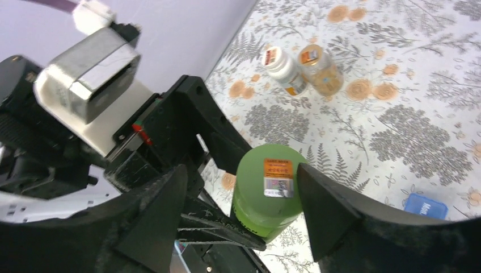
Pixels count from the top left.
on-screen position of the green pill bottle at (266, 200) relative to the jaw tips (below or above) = below
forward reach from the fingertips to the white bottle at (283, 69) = 27.5 centimetres
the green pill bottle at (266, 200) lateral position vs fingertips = 1.4 centimetres to the right
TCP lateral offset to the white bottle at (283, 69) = 6.9 centimetres to the right
